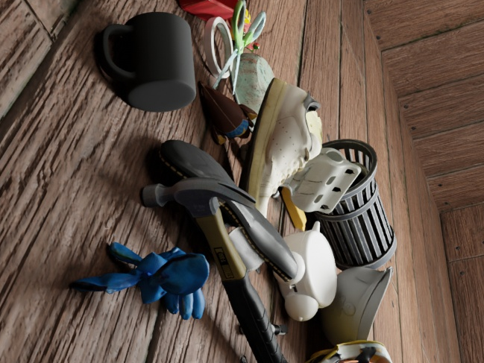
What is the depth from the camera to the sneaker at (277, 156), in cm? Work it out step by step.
Edge pixels: (307, 91), (265, 217)
True size across the line of sight: about 19.3 cm
Size in pixels = sqrt((307 - 265)^2 + (217 - 91)^2) = 133 px
Focal length: about 680 px
Distance = focal length * true size / size in pixels = 680 * 19.3 / 133 = 98.7 cm
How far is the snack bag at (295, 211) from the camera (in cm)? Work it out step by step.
Edge pixels: (285, 186), (303, 231)
True size across the line of sight: about 8.6 cm
Size in pixels = sqrt((303 - 285)^2 + (231 - 186)^2) = 48 px
Distance = focal length * true size / size in pixels = 680 * 8.6 / 48 = 121.8 cm
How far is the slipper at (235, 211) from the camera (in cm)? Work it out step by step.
Edge pixels: (164, 141), (299, 273)
True size across the line of sight: about 23.4 cm
Size in pixels = sqrt((299 - 164)^2 + (273 - 141)^2) = 189 px
Distance = focal length * true size / size in pixels = 680 * 23.4 / 189 = 84.2 cm
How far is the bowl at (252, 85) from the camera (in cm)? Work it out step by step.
Edge pixels: (261, 56), (239, 104)
True size across the line of sight: about 9.1 cm
Size in pixels = sqrt((261 - 239)^2 + (104 - 56)^2) = 53 px
Distance = focal length * true size / size in pixels = 680 * 9.1 / 53 = 116.8 cm
